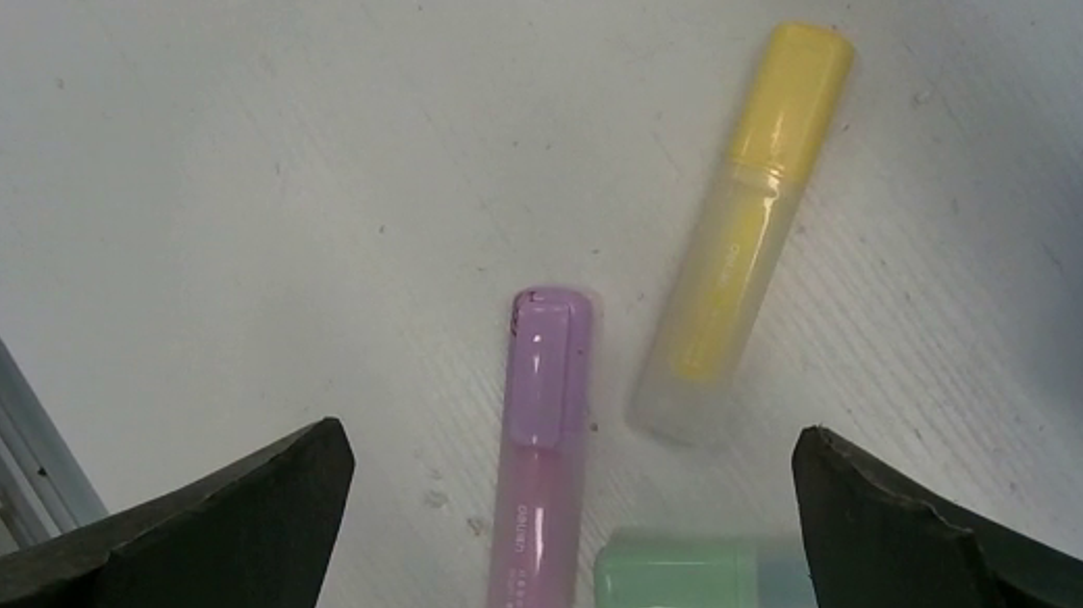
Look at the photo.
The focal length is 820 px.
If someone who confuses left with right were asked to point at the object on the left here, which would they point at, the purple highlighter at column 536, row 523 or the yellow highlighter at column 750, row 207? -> the yellow highlighter
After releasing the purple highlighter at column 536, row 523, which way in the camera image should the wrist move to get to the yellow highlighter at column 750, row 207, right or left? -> right
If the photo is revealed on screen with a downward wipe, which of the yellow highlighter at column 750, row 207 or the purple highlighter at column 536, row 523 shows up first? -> the yellow highlighter
